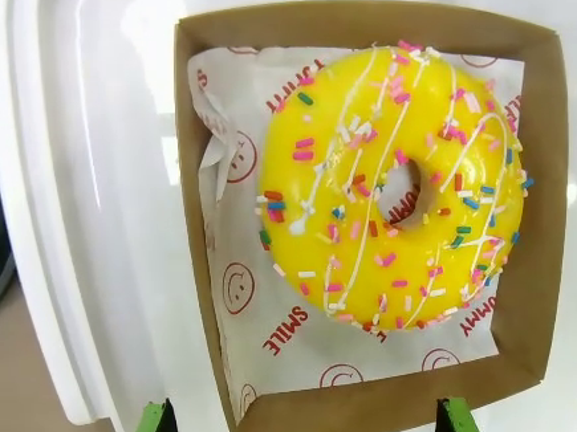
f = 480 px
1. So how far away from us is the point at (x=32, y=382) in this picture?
about 0.170 meters
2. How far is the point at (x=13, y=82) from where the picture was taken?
about 0.127 meters
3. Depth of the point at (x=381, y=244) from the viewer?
about 0.140 meters
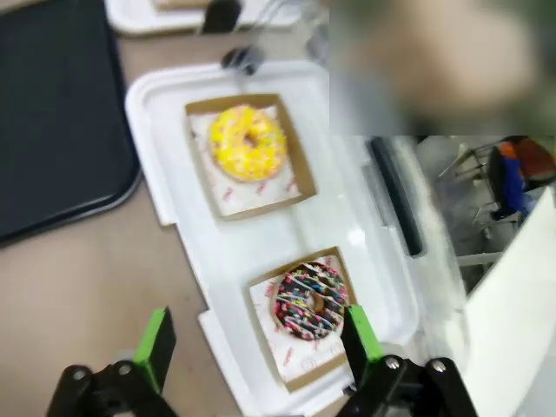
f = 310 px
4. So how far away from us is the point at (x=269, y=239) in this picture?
about 0.378 meters
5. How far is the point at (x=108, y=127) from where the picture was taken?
about 0.316 meters
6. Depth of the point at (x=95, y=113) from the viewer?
about 0.311 meters
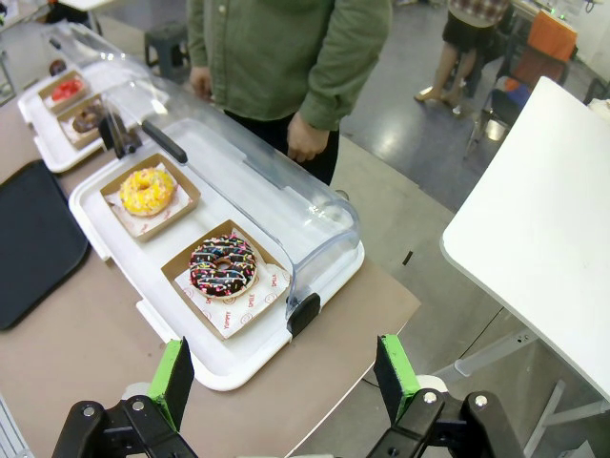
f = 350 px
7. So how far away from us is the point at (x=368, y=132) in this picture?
about 2.072 meters
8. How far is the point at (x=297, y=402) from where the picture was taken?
about 0.407 meters
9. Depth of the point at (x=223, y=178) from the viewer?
about 0.364 meters
